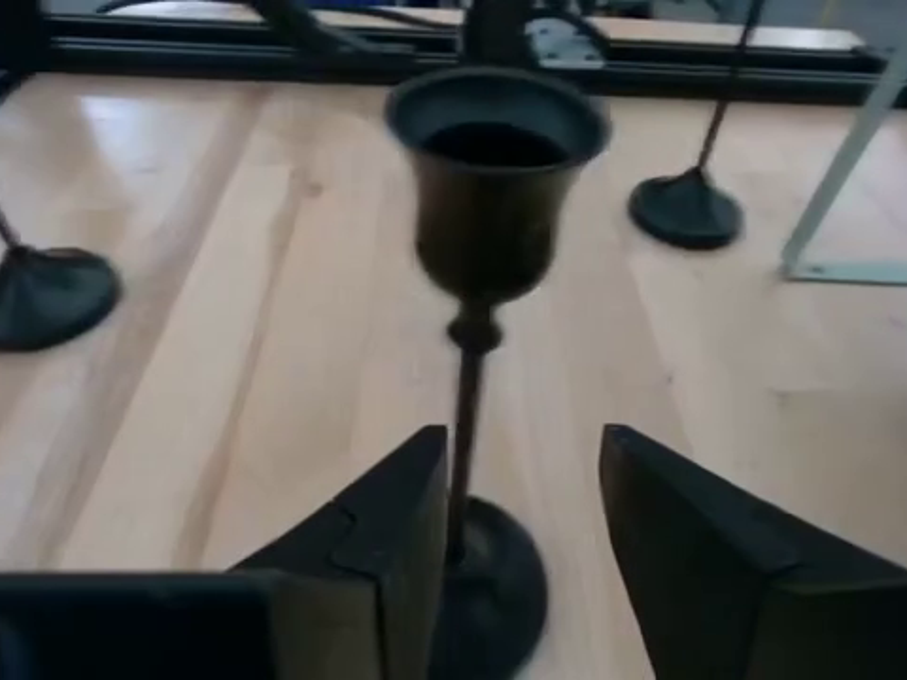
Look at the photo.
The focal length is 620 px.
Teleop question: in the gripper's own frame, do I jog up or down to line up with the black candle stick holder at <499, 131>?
up

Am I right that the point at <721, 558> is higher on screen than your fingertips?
no

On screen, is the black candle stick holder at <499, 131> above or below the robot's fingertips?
above

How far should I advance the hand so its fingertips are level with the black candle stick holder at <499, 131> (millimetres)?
5 millimetres

